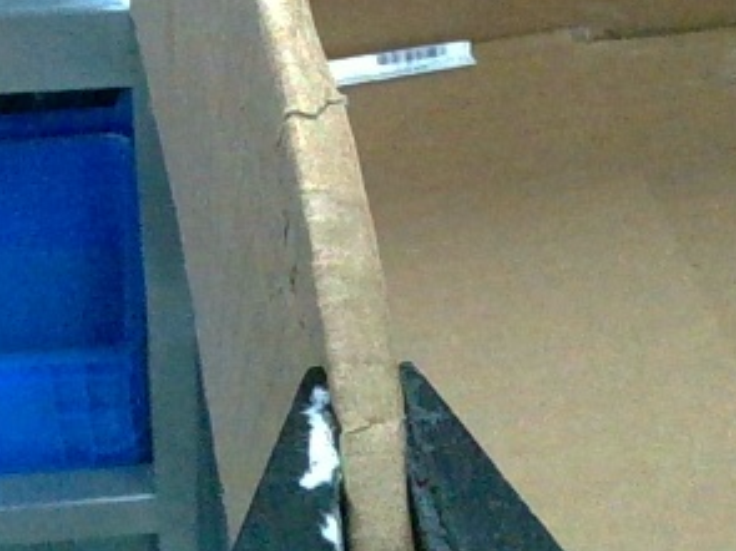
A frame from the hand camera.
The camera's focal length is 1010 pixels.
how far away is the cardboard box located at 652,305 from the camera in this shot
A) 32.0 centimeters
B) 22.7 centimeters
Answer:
A) 32.0 centimeters
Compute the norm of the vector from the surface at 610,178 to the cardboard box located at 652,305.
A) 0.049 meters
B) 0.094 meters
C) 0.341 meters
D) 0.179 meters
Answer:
A) 0.049 meters
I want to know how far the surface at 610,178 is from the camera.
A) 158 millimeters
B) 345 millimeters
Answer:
B) 345 millimeters
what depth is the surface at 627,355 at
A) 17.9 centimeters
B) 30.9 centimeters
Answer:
B) 30.9 centimeters
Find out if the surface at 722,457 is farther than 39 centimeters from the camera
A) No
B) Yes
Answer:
A) No
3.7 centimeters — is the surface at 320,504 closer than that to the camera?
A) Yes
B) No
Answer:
B) No
